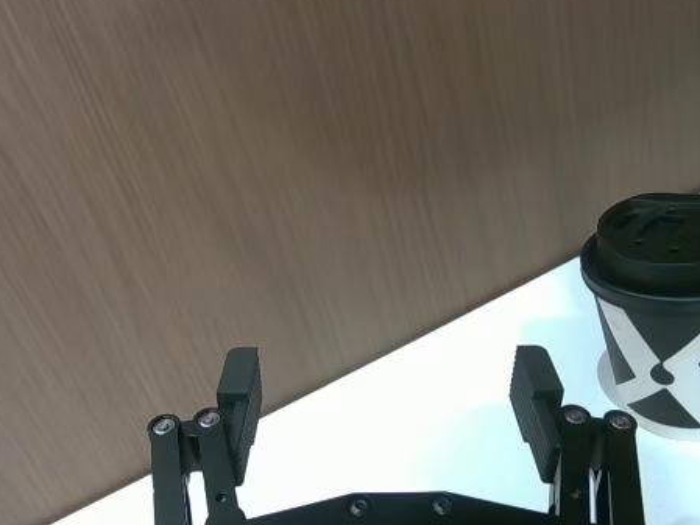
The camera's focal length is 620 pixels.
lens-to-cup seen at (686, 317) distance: 260 millimetres
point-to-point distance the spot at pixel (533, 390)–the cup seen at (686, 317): 139 millimetres
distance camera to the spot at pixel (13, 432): 362 millimetres
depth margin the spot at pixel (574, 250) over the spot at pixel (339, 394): 69 millimetres
